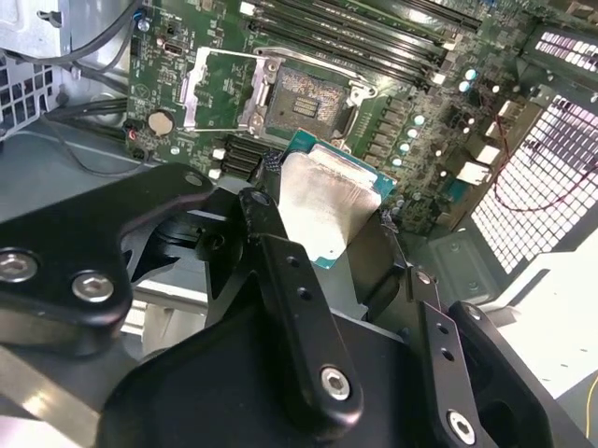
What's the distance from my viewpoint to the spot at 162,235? Depth: 10.1 cm.
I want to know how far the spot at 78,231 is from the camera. Depth: 6.9 cm.
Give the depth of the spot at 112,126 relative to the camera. Estimated at 33.9 cm.
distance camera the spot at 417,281 It's 11.5 cm away.
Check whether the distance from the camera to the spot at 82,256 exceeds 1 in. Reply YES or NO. YES
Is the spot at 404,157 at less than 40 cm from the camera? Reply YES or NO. YES
